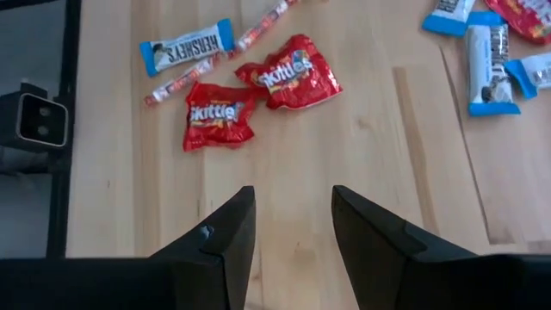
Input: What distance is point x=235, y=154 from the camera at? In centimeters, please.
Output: Approximately 25.4cm.
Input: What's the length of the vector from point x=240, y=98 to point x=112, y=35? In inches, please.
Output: Best guess: 6.8in.
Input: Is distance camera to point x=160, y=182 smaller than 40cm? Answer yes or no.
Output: Yes
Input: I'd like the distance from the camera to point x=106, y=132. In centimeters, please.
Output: That's 28.0cm.
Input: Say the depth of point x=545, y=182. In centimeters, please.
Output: 21.1cm, roughly.
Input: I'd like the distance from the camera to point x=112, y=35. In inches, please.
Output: It's roughly 12.0in from the lens.
